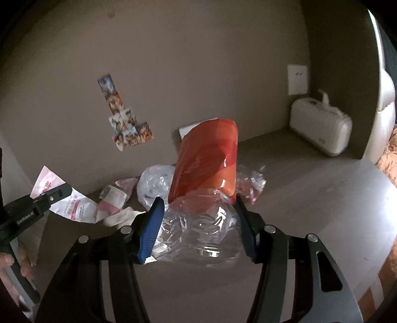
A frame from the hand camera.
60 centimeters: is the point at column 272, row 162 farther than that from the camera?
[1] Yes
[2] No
2
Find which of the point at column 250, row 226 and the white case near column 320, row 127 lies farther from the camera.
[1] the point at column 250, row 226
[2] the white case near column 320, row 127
2
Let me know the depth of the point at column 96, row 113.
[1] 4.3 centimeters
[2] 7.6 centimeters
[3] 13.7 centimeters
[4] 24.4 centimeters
4
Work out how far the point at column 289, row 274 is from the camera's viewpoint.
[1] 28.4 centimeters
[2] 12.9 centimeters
2
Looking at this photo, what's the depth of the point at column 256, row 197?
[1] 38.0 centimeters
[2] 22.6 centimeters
2
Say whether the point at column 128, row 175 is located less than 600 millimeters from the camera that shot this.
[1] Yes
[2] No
1
